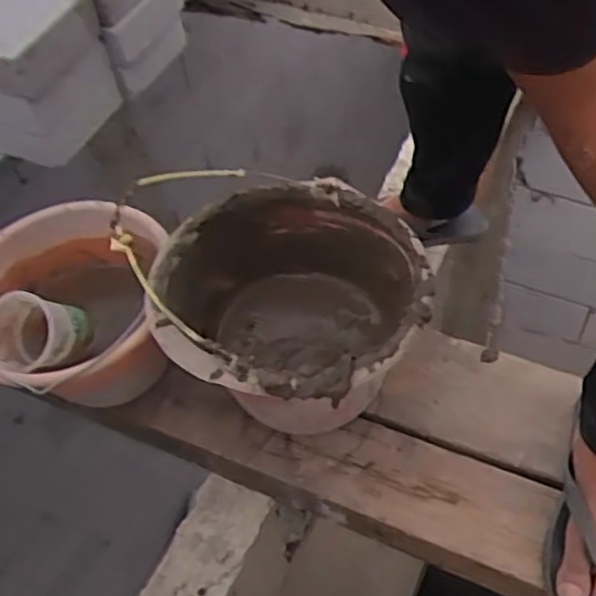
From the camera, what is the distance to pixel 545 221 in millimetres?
2090

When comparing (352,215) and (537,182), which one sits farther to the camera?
(537,182)

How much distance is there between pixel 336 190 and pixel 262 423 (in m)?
0.299

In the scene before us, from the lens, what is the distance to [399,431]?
846 mm

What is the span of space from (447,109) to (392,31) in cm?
98.9

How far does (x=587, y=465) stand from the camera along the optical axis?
732mm

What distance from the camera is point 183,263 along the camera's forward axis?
0.829 meters

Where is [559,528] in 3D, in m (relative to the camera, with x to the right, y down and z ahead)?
(0.276, 0.245, 0.730)

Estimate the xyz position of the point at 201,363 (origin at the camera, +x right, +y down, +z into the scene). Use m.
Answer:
(-0.098, 0.067, 0.736)

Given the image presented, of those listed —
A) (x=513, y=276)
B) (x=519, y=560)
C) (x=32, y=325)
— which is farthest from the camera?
(x=513, y=276)

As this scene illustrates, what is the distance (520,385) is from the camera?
862 mm

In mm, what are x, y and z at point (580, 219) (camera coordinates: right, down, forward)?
(831, -232, 2052)

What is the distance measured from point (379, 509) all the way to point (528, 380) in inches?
9.73

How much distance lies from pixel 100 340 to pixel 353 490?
0.370 metres

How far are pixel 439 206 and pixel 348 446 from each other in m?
0.351

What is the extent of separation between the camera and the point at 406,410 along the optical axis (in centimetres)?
86.4

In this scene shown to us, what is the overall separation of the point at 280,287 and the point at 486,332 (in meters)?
1.680

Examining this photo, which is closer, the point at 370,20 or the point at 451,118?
the point at 451,118

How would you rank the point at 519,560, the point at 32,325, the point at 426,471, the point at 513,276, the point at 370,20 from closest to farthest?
the point at 519,560, the point at 426,471, the point at 32,325, the point at 370,20, the point at 513,276

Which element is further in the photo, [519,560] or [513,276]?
[513,276]

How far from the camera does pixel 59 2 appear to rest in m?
1.144

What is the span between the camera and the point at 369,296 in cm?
86.9

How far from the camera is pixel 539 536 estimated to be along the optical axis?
74.3 cm
